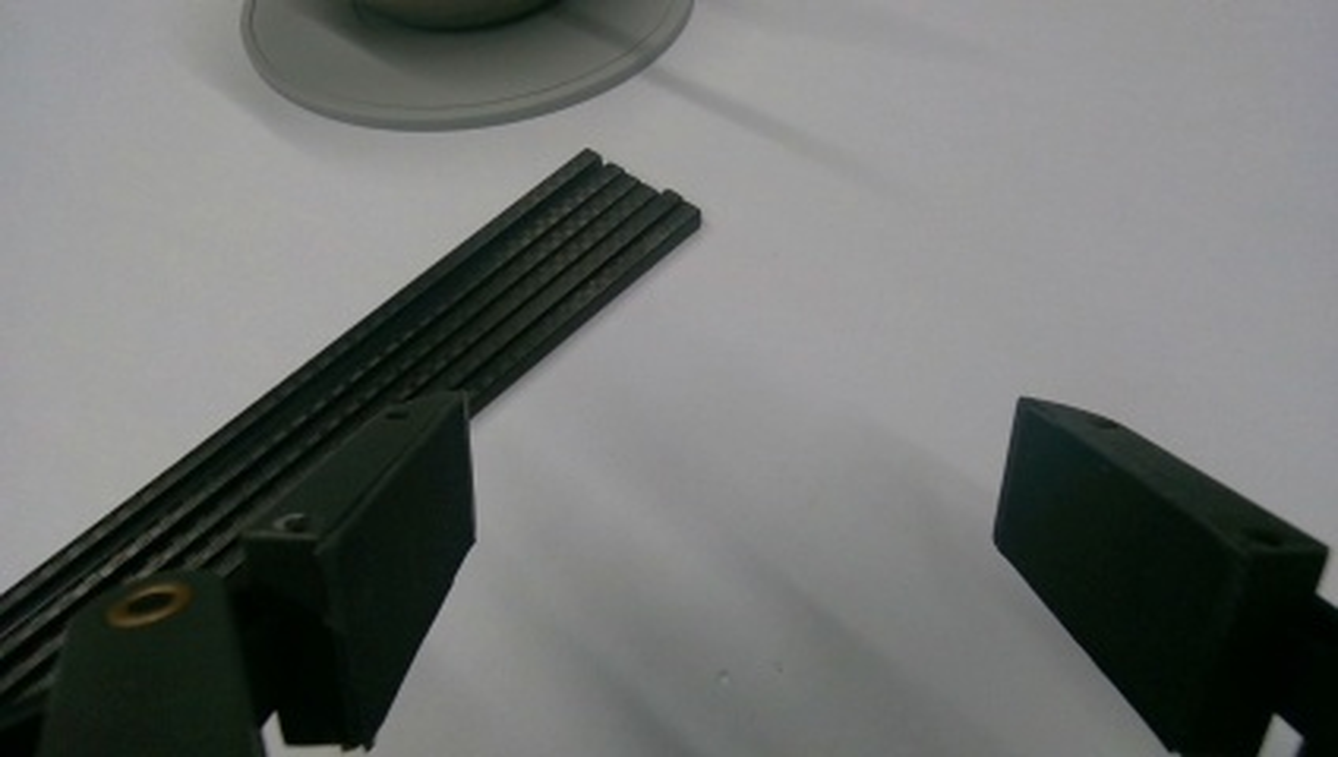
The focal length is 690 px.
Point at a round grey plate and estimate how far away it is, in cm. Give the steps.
Location: (383, 74)
Endpoints: (254, 64), (645, 64)
Span in pixels = 645 - 254 = 391 px
True span ≈ 12.7 cm
Distance from the camera = focal length * true span / span in pixels = 690 * 12.7 / 391 = 22.4 cm
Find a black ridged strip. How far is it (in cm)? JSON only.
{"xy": [471, 323], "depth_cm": 16.1}
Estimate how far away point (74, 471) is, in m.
0.145
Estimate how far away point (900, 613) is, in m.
0.128
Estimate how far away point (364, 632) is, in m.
0.066
